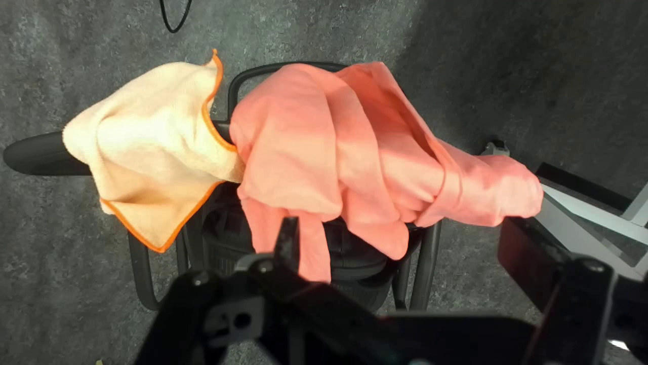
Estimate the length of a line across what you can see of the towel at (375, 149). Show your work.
Actual size ≈ 26.5 cm
Endpoints: (349, 67), (406, 246)
Apparent size = √((406 − 349)² + (246 − 67)²) = 188 px
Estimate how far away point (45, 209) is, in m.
1.517
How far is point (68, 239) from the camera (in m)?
1.556
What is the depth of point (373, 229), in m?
0.456
